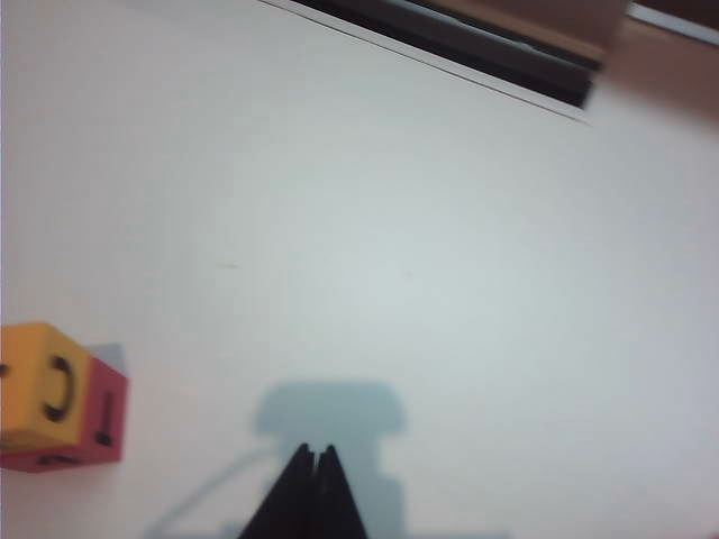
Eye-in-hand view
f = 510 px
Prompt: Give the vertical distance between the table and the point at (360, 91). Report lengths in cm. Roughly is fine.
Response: 0

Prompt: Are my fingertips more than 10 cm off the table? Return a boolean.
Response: true

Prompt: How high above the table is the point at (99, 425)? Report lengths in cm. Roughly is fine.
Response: 4

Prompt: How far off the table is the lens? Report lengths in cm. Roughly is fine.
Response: 33

